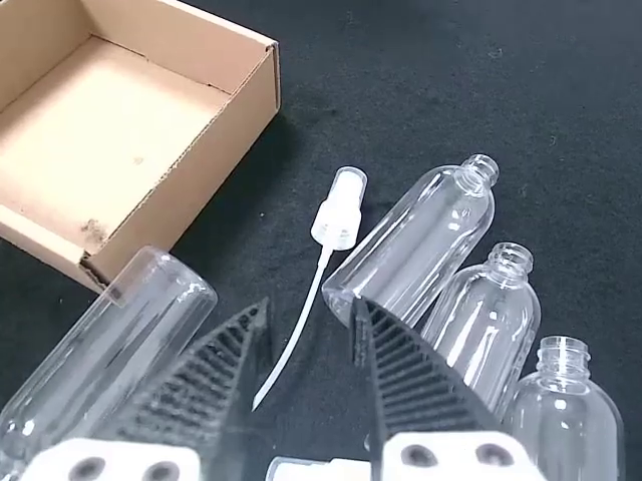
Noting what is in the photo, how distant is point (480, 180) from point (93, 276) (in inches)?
7.06

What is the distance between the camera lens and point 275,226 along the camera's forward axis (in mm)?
236

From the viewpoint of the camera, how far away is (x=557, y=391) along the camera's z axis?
17.2cm

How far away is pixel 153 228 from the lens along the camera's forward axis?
0.206m

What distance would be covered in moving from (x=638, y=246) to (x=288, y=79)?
21.4 cm

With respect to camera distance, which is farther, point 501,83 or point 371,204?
point 501,83

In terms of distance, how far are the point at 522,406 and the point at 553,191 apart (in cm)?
12.6

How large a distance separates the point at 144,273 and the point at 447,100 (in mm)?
199

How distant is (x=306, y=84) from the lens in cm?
28.0

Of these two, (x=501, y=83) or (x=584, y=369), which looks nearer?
(x=584, y=369)

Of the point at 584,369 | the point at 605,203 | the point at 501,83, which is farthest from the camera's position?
the point at 501,83

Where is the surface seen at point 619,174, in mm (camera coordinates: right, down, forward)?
(167, -34, 251)

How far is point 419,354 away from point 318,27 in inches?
9.99

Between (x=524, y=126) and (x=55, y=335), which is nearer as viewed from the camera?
(x=55, y=335)

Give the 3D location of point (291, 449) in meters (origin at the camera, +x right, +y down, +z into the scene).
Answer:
(-0.010, 0.088, 0.189)

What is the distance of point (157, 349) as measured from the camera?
0.593ft

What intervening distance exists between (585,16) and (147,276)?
328 millimetres

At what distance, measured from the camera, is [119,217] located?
0.238 meters

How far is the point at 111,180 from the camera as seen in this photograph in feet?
0.815

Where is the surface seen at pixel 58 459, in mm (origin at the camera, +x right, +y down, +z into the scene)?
(-41, 36, 73)

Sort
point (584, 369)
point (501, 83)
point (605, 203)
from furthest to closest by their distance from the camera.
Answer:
point (501, 83) > point (605, 203) > point (584, 369)

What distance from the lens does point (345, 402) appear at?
197mm

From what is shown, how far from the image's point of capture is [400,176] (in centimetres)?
24.9
